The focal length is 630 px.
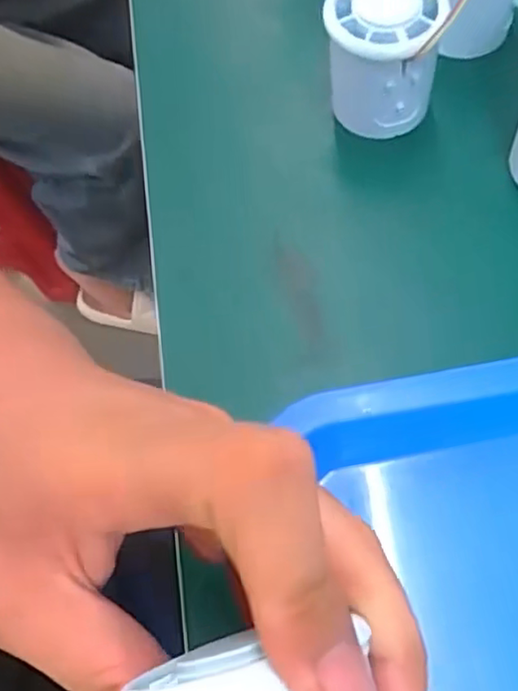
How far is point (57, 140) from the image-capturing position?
74.3cm

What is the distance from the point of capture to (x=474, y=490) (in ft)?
0.844

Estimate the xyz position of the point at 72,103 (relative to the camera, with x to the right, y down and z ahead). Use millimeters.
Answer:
(-199, -258, 741)

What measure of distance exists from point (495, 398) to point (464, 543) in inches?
2.63

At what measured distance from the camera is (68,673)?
0.507ft

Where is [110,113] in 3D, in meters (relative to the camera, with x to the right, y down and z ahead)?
(-0.158, -0.248, 0.738)

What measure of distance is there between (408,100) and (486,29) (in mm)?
70

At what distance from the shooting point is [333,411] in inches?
9.57

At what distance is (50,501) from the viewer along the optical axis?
0.488 feet

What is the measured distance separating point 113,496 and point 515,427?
176 mm

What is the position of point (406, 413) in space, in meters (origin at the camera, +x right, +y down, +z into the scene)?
(0.059, 0.028, 0.242)

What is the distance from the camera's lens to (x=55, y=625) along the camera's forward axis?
155 mm

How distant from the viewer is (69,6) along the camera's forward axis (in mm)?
866

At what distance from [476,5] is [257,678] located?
13.10 inches

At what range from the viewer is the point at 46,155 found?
0.762 m

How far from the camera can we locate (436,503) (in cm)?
26.0

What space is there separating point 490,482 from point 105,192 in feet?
2.053

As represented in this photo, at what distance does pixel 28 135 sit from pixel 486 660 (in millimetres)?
705
